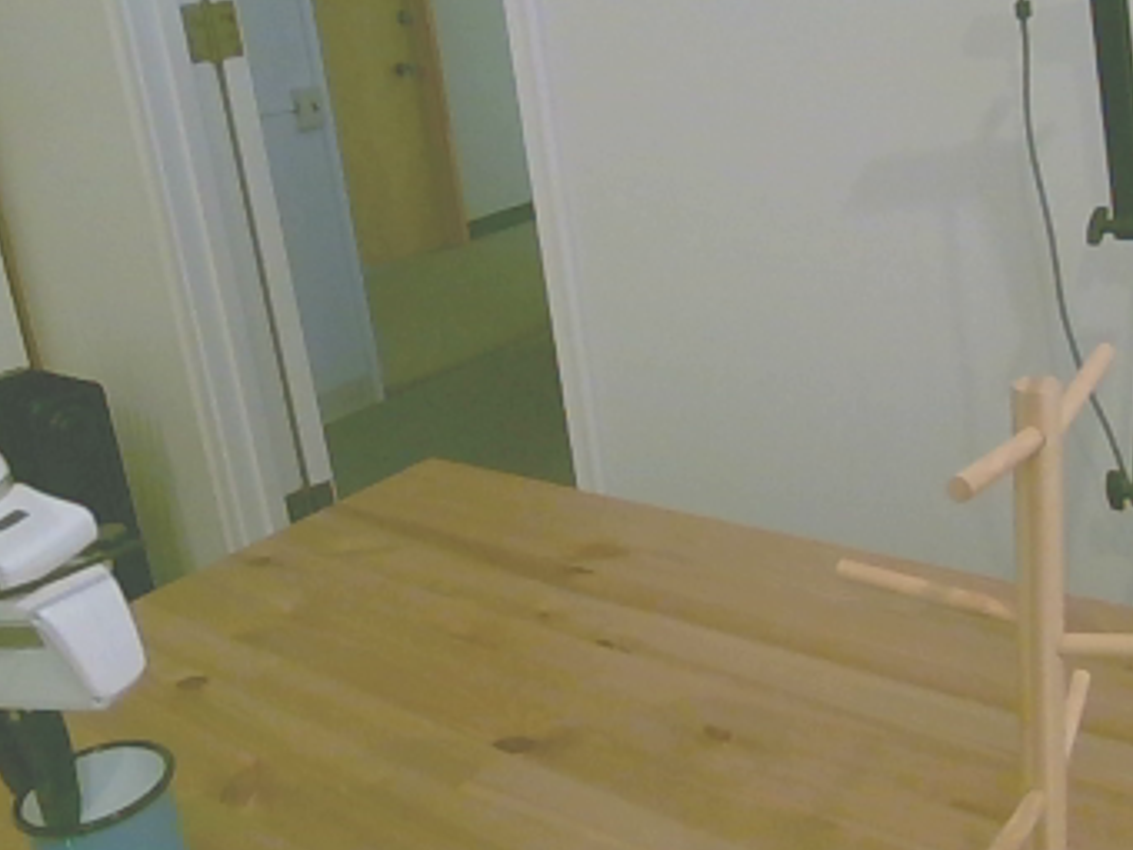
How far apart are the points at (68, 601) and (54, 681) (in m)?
0.051
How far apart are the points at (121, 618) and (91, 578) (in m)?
0.028
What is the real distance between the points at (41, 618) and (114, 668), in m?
0.049
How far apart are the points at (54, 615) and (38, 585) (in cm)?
2.1
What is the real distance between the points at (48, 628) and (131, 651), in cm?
4.9
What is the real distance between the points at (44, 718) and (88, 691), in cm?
8.0
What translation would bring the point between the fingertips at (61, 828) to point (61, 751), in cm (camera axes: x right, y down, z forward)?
0.6, -5.0, -1.4
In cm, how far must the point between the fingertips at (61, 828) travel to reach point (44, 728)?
7.3
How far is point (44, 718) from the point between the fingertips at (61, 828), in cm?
7.9
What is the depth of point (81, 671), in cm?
69.8
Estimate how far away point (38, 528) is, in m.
0.708
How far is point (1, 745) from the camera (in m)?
0.762
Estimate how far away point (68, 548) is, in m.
0.708
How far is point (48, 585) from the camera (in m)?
0.699
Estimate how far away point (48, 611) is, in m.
0.688
